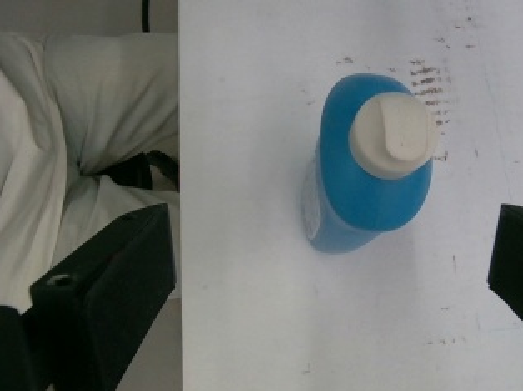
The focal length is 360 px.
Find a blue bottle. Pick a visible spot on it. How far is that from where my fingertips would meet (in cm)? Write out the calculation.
Where the fingertips would meet: at (326, 220), depth ≈ 11.2 cm
Blue bottle: at (367, 178), depth ≈ 15.1 cm
Forward = object depth − fingertip depth = 15.1 − 11.2 = 3.9 cm
Right of the fingertips ≈ 2.0 cm
Down from the fingertips ≈ -1.5 cm
Straight-line distance = √(forward² + right² + down²) = √(3.9² + 2.0² + (-1.5)²) = 4.6 cm
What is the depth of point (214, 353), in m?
0.296
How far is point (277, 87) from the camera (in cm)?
34.5
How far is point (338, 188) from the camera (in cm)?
15.9
